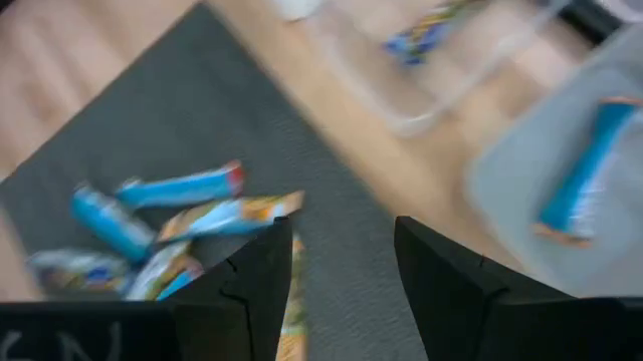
- Say the depth of pixel (331, 294).
- 30.0 cm
- Estimate the camera's range to pixel (617, 174).
- 26.5 cm
- Using depth, how far is pixel (300, 188) from pixel (639, 247)?
- 27.7 cm
